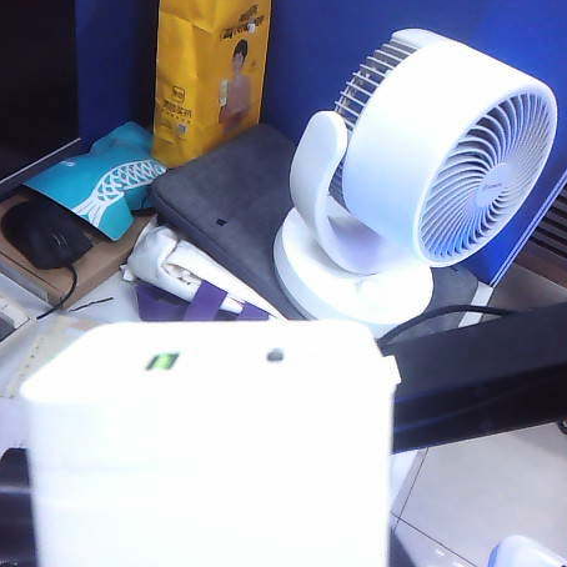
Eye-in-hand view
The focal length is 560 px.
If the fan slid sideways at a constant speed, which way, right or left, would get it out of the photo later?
left
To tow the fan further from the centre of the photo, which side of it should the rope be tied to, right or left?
right
